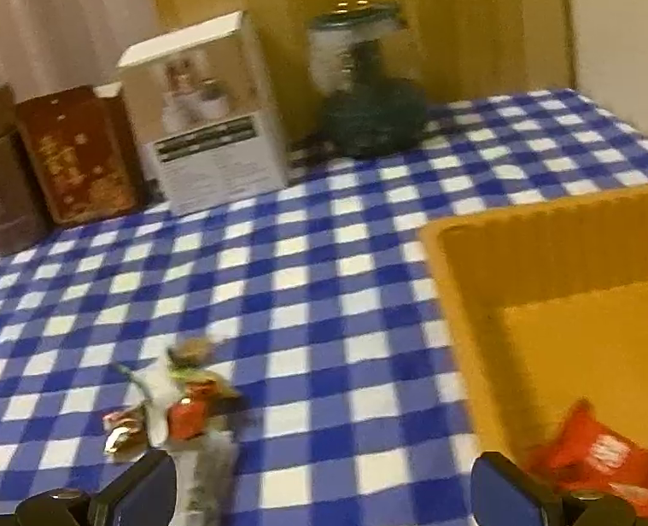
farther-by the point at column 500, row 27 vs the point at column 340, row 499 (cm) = 42.6
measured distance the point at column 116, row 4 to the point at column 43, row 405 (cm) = 130.5
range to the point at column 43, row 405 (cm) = 44.8
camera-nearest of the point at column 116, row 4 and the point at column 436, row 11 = point at column 436, row 11
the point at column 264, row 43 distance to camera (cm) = 73.7
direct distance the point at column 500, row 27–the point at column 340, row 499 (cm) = 63.6
